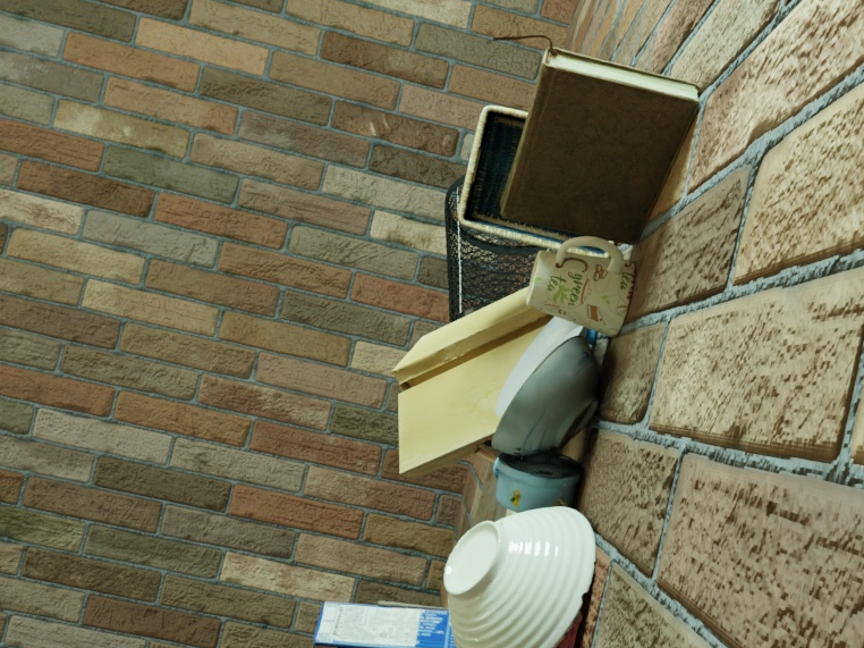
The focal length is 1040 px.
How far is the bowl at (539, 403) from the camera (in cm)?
107.2
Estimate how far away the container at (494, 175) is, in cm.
123.0
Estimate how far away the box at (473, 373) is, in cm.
132.8
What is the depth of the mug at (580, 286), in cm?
105.6
